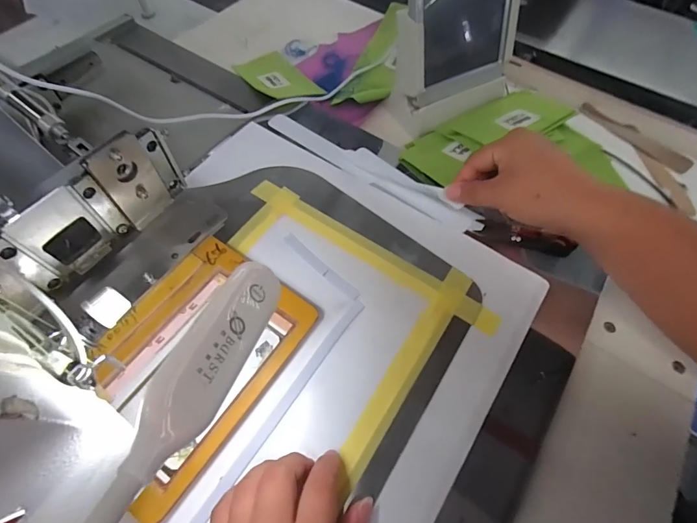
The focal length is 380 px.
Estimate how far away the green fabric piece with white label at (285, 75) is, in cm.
55.0
